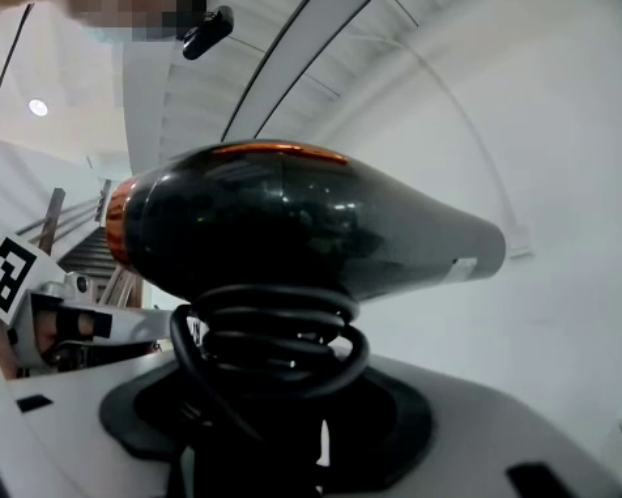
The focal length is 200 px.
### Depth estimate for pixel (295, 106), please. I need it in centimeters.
126 cm

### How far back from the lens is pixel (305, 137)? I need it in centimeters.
148 cm

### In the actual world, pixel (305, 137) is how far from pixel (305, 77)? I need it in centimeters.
48 cm

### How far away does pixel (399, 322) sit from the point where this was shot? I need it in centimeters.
80 cm

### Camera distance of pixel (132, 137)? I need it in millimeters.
961 mm

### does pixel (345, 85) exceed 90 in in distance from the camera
nope

